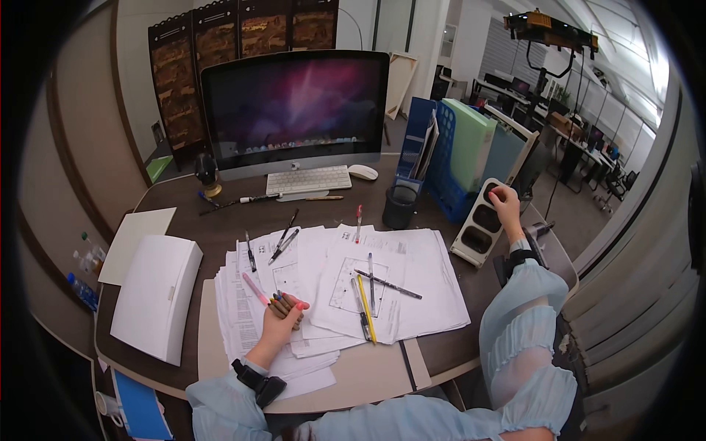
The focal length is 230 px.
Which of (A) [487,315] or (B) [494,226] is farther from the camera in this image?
(B) [494,226]

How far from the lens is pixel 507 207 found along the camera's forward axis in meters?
0.438

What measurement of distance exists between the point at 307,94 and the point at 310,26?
1570 mm

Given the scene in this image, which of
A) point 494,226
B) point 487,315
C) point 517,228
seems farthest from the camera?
point 494,226

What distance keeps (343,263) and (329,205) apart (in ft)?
0.711

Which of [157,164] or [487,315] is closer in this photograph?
[487,315]

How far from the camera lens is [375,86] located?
57.1 cm

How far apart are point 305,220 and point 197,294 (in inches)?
14.25

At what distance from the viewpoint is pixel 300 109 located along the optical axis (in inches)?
22.00

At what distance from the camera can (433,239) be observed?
616mm

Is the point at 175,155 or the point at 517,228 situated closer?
the point at 517,228

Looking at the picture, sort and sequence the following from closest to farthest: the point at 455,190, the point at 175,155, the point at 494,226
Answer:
the point at 494,226 → the point at 455,190 → the point at 175,155

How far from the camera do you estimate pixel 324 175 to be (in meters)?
0.753

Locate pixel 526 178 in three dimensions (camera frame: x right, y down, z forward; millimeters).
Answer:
(550, -129, 602)

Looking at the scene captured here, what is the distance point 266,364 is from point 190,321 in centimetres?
22.8

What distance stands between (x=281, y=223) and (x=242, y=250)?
0.135 meters

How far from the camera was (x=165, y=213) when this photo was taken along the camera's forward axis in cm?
56.9

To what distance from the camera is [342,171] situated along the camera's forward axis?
0.774 metres

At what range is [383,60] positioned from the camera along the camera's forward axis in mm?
525

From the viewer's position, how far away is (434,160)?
71.5cm

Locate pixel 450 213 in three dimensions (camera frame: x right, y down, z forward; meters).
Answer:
(0.287, -0.012, 0.699)

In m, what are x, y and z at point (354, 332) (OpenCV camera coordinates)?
(-0.016, 0.231, 0.414)

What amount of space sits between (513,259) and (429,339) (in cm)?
24.5
